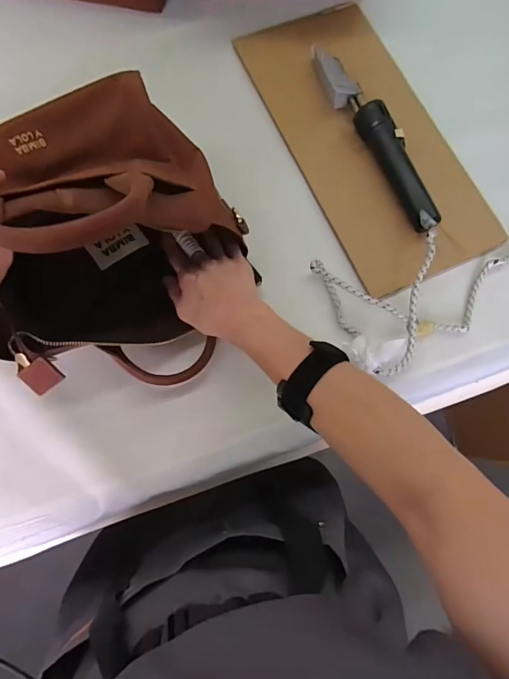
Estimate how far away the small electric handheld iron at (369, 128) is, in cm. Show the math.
Edges: (316, 48), (434, 226)
Physical span across the line of sight ~ 25.4 cm
Apparent span = sqrt((434 - 316)**2 + (226 - 48)**2) = 214 px
Focal length ~ 410 px
Depth = focal length * physical span / apparent span = 410 * 25.4 / 214 = 48.7 cm
